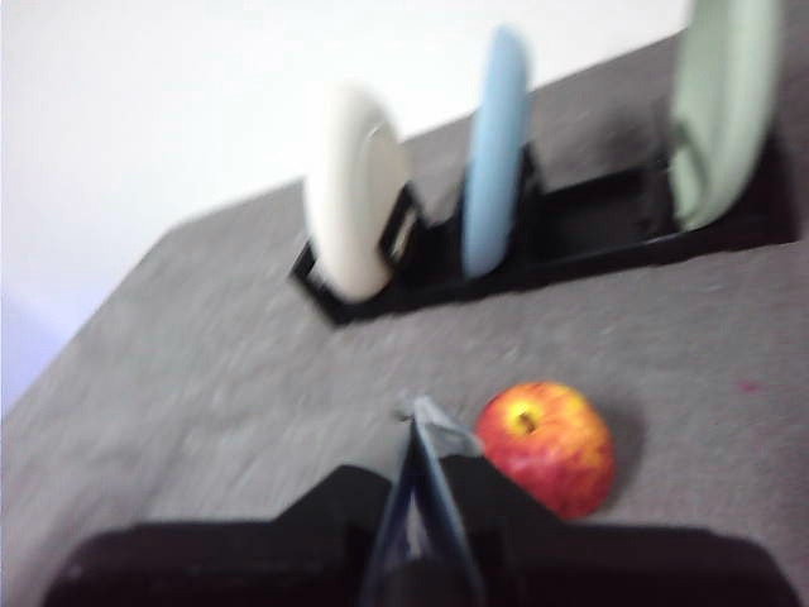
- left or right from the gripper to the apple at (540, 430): right
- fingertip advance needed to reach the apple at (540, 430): 14 centimeters
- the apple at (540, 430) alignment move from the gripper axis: 7 centimeters to the right, 10 centimeters down
